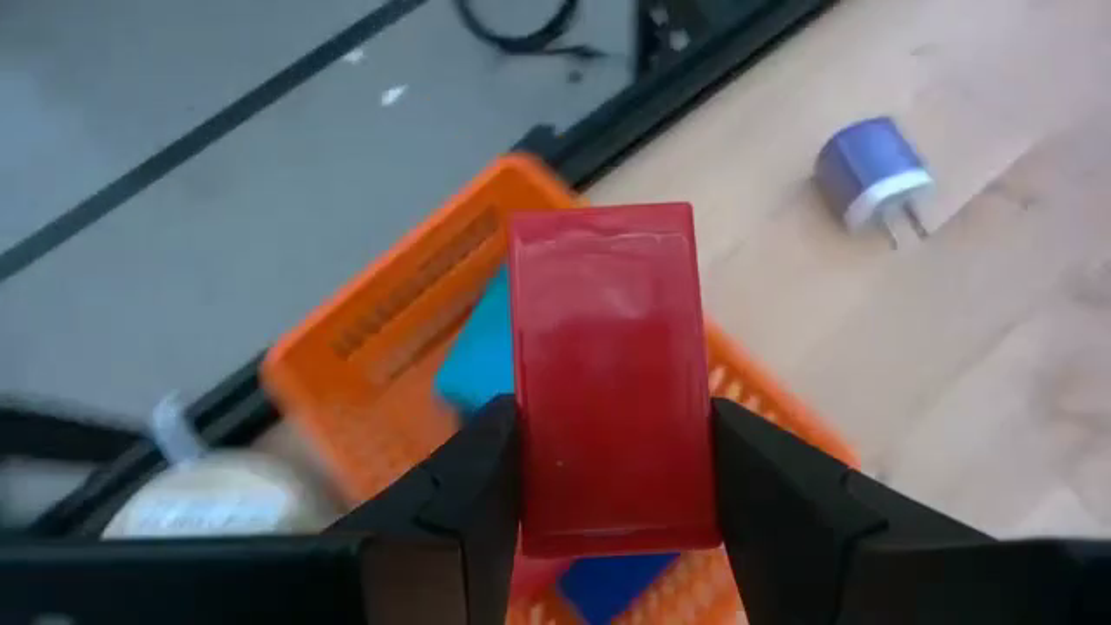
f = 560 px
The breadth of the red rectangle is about 3.2 centimeters.
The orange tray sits 20.6 centimeters from the camera.
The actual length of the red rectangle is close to 6.0 centimeters.
